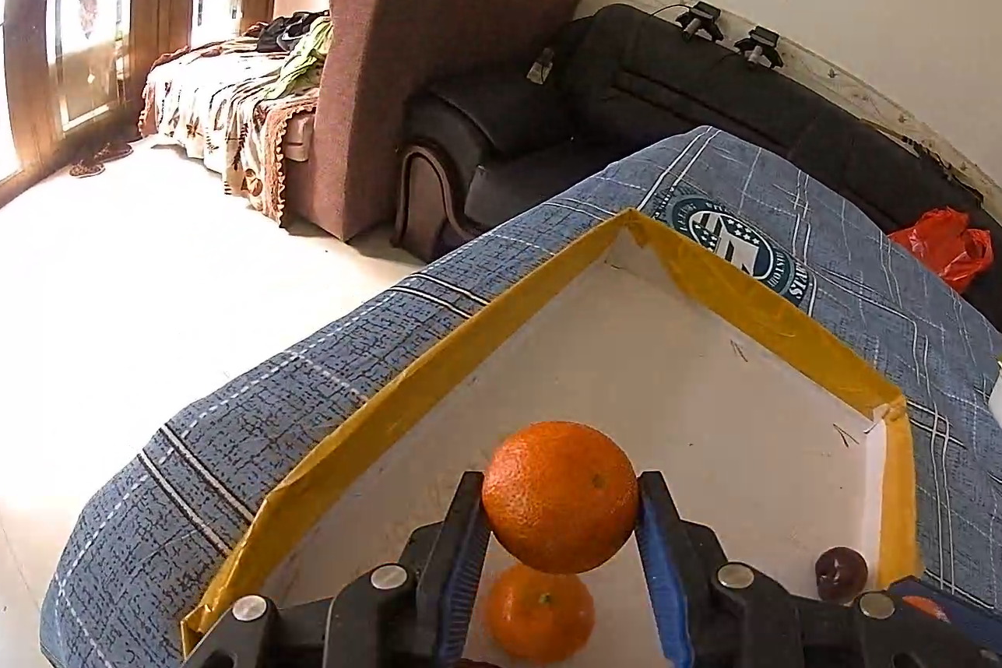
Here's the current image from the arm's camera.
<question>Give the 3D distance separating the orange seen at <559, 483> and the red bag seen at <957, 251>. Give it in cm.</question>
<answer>126.2 centimetres</answer>
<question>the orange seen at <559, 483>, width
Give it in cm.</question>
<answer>3.6 centimetres</answer>
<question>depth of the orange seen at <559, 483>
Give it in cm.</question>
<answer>10.0 centimetres</answer>
